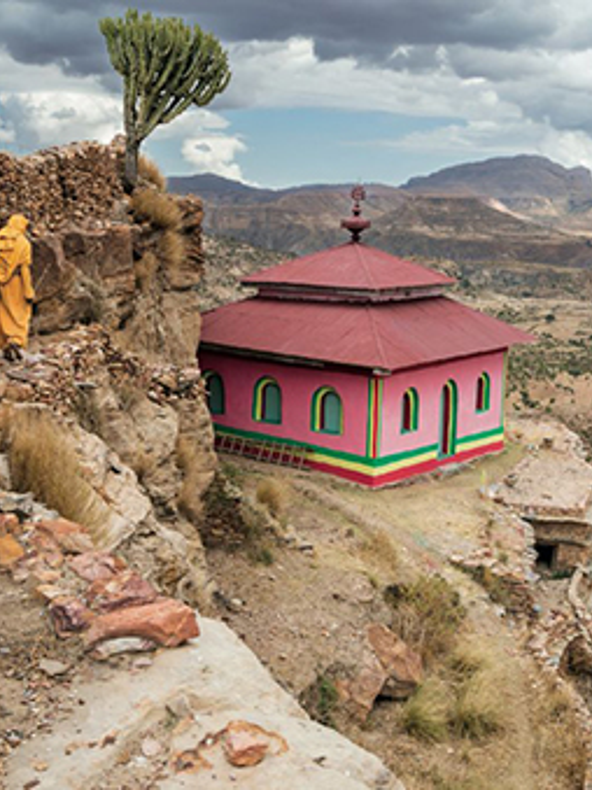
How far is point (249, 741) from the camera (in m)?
4.500
